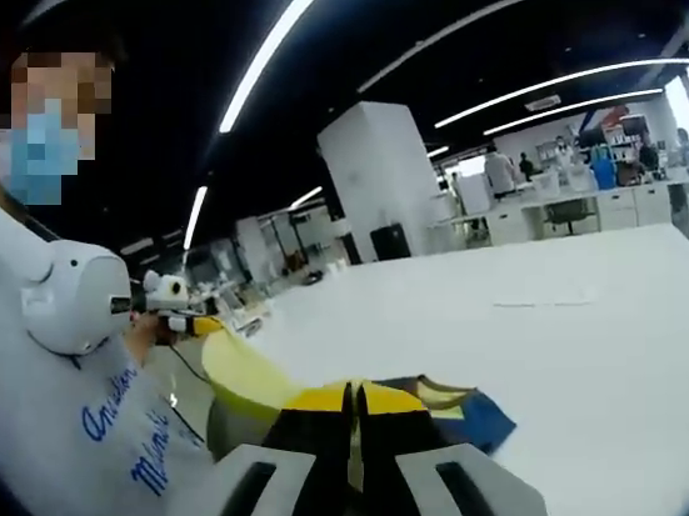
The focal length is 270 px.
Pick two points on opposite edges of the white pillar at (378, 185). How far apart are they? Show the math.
Actual size ~ 146.1 cm
Opposite edges: (338, 201), (432, 165)
Size in pixels = sqrt((432 - 338)**2 + (201 - 165)**2) = 101 px
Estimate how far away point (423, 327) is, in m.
0.704
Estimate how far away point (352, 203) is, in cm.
369.0
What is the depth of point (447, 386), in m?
0.426
